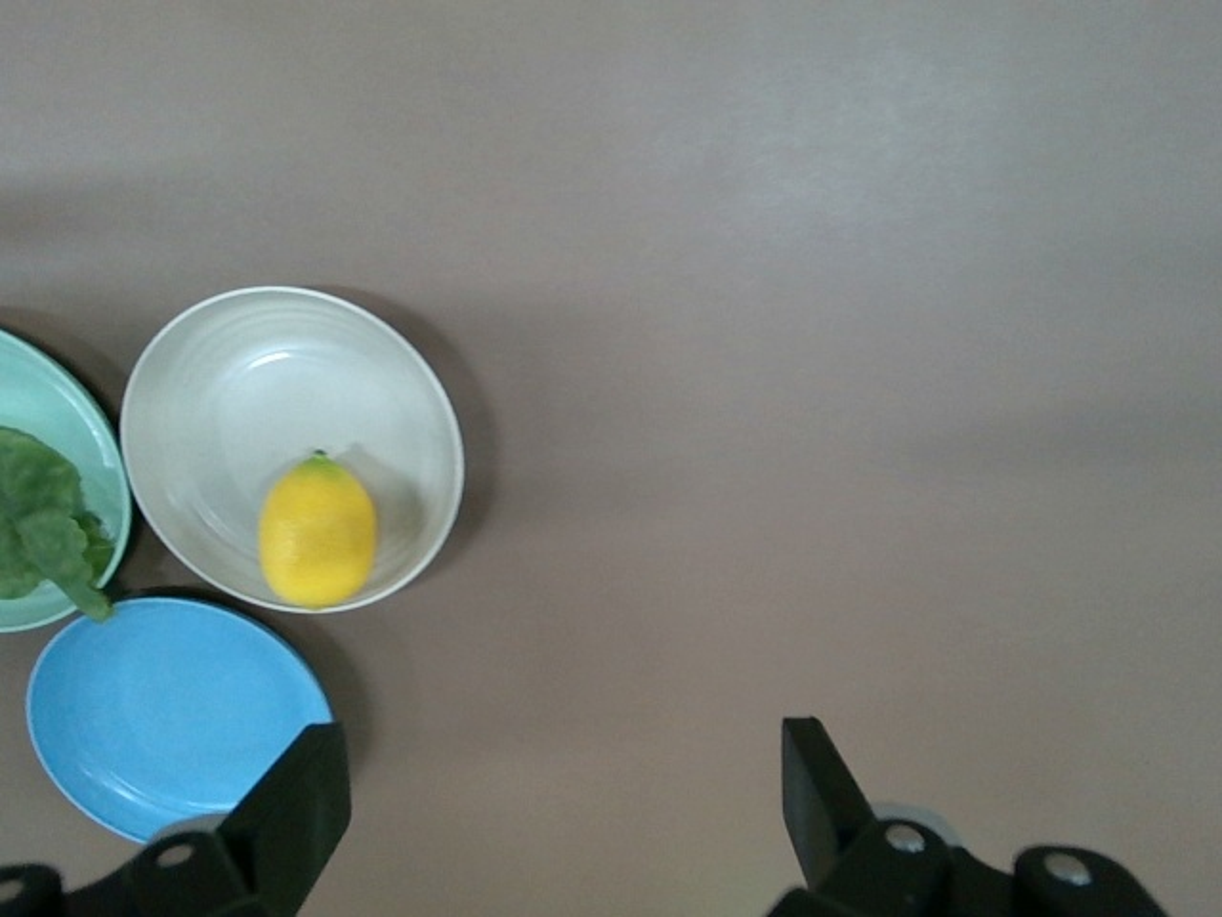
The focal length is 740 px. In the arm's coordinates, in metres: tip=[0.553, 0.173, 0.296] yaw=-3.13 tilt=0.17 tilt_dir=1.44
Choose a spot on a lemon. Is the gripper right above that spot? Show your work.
Lemon: pixel (317, 528)
Where the gripper would land: (604, 424)
Offset right in the image ~ -0.151 m
Offset up in the image ~ -0.039 m
Image right, in the arm's axes = (cos(yaw), sin(yaw)) = (cos(-3.13), sin(-3.13)) = (-1.000, -0.012)
Image up, in the arm's axes = (-sin(yaw), cos(yaw)) = (0.012, -1.000)
Move = offset right * image right + offset up * image up = -0.151 * (-1.000, -0.012) + (-0.039) * (0.012, -1.000) = (0.151, 0.041) m
Target = tip + move = (0.553, 0.173) + (0.151, 0.041) = (0.704, 0.214) m
Length of the move = sqrt(0.151**2 + 0.041**2) = 0.156 m
Lined up (within 0.02 m)? 0.156 >= 0.02, so no
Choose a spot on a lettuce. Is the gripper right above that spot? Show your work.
Lettuce: pixel (41, 526)
Where the gripper would land: (604, 424)
Offset right in the image ~ -0.333 m
Offset up in the image ~ -0.049 m
Image right, in the arm's axes = (cos(yaw), sin(yaw)) = (cos(-3.13), sin(-3.13)) = (-1.000, -0.012)
Image up, in the arm's axes = (-sin(yaw), cos(yaw)) = (0.012, -1.000)
Move = offset right * image right + offset up * image up = -0.333 * (-1.000, -0.012) + (-0.049) * (0.012, -1.000) = (0.332, 0.053) m
Target = tip + move = (0.553, 0.173) + (0.332, 0.053) = (0.885, 0.226) m
Length of the move = sqrt(0.332**2 + 0.053**2) = 0.336 m
Lined up (within 0.02 m)? 0.336 >= 0.02, so no
